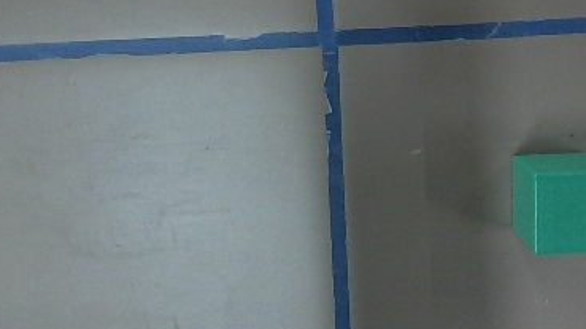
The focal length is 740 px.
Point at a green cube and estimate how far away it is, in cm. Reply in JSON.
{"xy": [564, 193], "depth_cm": 41.8}
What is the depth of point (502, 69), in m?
0.458
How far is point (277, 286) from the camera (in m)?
0.467
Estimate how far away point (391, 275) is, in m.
0.471
